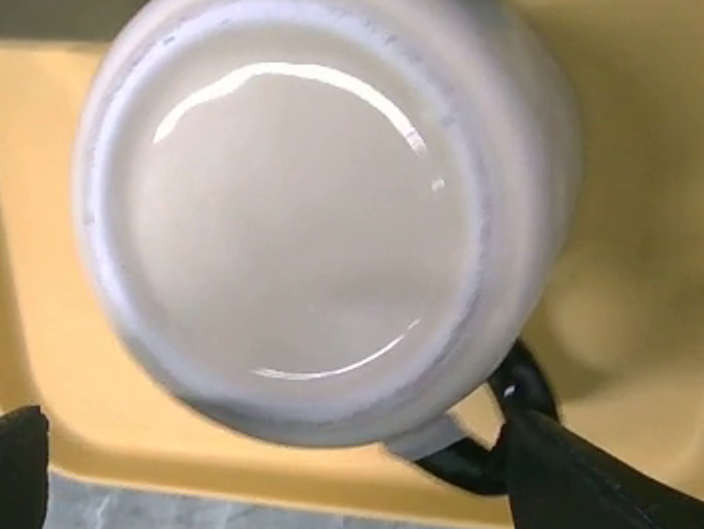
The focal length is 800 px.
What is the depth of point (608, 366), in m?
0.20
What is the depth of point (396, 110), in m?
0.11
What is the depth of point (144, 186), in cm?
13.0
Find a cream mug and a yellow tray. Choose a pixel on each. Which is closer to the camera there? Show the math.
Cream mug: pixel (325, 150), depth ~ 11.9 cm
Yellow tray: pixel (672, 39), depth ~ 17.3 cm
Depths: 11.9 < 17.3
Closer: cream mug
